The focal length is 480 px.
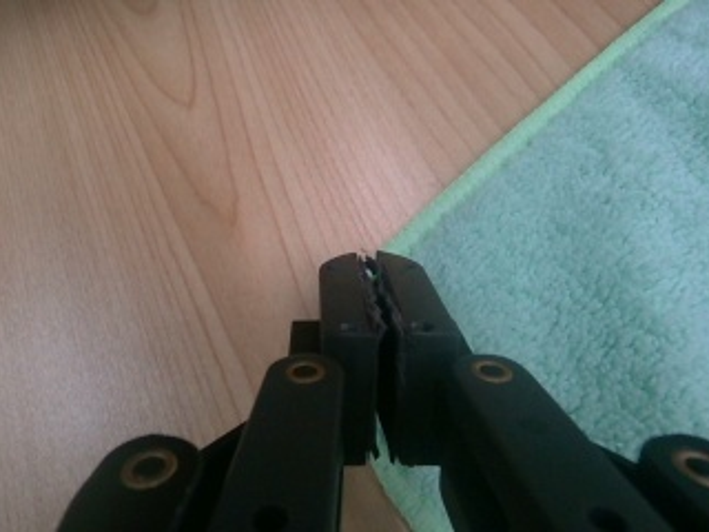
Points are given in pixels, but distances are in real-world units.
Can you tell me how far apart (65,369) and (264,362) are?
4.8 cm

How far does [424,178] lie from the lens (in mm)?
130

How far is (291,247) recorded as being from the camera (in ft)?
0.402

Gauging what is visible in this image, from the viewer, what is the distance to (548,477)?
0.053m

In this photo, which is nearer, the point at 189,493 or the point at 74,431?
the point at 189,493

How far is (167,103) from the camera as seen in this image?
0.137 meters

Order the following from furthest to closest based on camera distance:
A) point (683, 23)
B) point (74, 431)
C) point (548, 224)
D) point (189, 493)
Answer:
point (683, 23) → point (548, 224) → point (74, 431) → point (189, 493)

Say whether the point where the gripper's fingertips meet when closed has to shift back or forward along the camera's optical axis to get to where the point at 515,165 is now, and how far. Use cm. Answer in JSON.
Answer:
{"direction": "forward", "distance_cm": 2.0}

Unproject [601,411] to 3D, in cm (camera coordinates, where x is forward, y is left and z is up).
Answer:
(11.1, -5.5, -3.3)

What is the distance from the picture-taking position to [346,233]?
124mm

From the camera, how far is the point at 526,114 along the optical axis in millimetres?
138

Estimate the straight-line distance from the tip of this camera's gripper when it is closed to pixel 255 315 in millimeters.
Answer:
27

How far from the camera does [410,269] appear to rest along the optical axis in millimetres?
93

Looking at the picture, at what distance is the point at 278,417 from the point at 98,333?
74mm

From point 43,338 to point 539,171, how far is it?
0.134 meters

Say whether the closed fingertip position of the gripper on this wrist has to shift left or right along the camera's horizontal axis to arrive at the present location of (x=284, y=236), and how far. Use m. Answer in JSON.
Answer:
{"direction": "left", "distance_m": 0.020}

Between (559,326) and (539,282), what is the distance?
1.2cm

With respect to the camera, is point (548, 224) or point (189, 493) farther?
point (548, 224)

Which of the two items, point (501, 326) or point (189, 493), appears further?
point (501, 326)

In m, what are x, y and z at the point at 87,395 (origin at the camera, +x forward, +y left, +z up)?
(0.109, 0.063, -0.030)

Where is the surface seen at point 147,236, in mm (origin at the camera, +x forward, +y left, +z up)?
(123, 54, 8)

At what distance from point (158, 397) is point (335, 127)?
8.5cm

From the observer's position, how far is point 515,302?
11.9cm

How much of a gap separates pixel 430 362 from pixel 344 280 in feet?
0.078

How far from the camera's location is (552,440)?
5.8cm

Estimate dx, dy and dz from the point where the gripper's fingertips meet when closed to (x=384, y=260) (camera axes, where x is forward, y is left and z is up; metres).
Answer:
(-0.018, -0.004, 0.008)

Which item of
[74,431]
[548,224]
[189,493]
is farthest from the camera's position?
[548,224]
